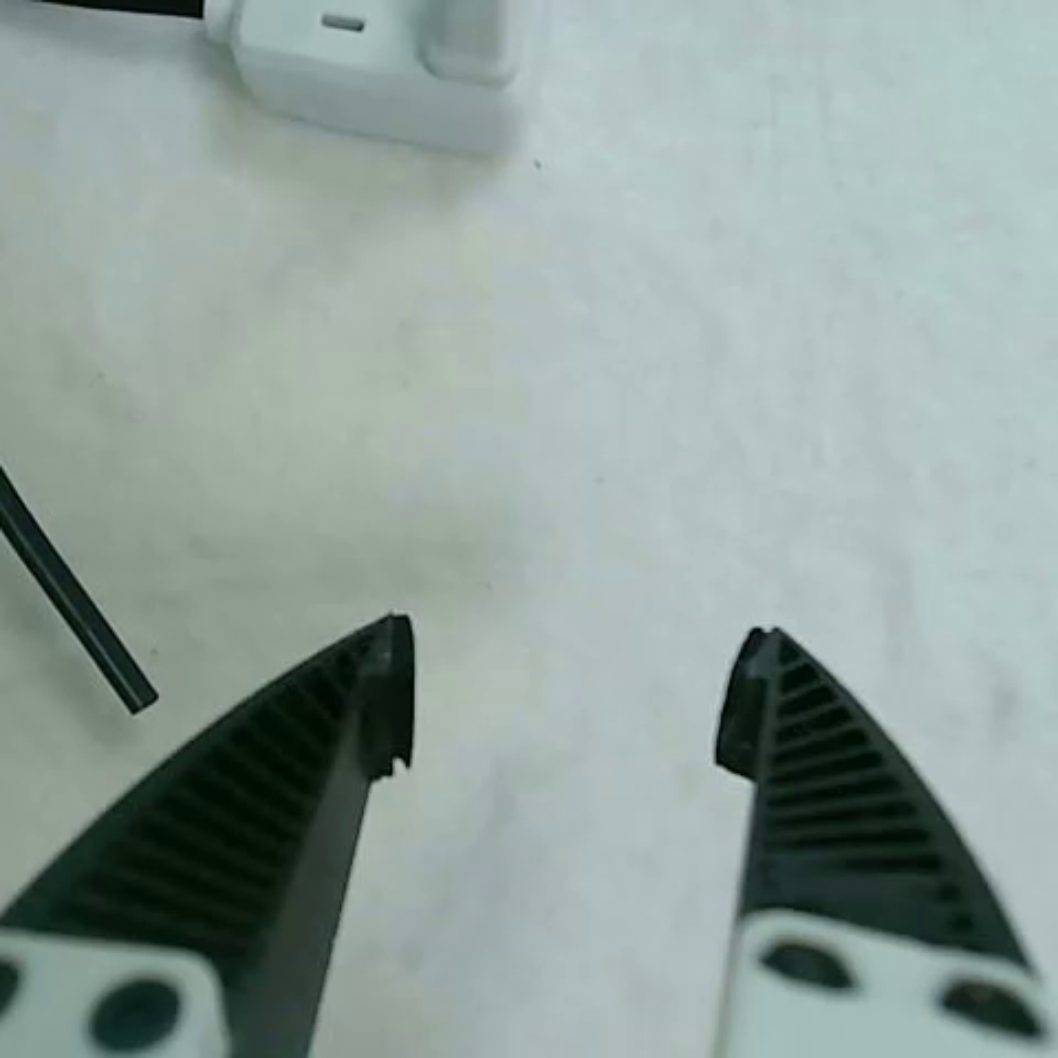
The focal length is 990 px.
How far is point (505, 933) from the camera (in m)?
0.17
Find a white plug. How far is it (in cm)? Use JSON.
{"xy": [373, 67], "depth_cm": 16.9}
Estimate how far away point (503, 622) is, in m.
0.17
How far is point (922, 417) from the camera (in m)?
0.18
